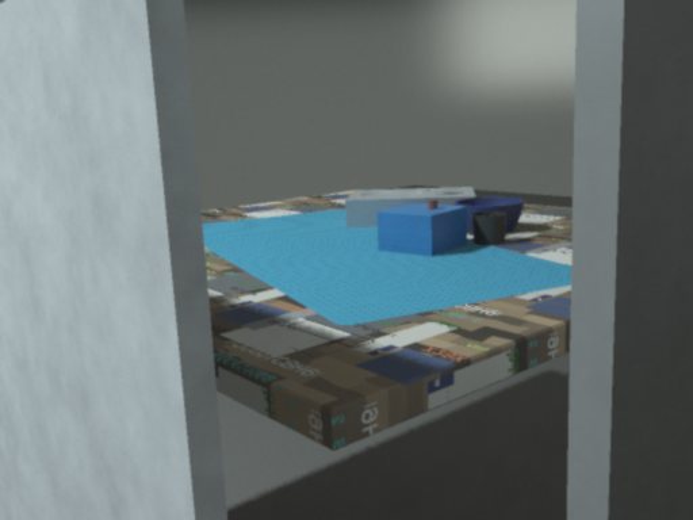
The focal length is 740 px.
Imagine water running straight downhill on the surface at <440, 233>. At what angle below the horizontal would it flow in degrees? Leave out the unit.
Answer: 90
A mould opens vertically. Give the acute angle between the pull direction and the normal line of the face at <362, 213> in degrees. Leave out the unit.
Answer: 90
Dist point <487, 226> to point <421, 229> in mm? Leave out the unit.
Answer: 102
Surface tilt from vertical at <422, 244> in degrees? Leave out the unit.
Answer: 0
